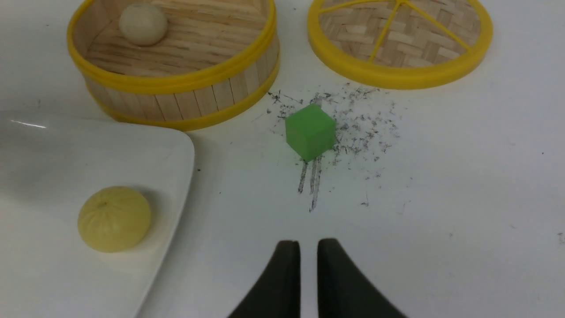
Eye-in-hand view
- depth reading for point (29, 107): 44.5 cm.
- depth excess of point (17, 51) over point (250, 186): 14.4 cm.
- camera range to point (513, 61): 46.1 cm.
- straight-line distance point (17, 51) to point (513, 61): 60.5 cm.
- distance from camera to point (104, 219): 29.6 cm.
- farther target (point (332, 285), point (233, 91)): Point (233, 91).
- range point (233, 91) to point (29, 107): 23.6 cm.
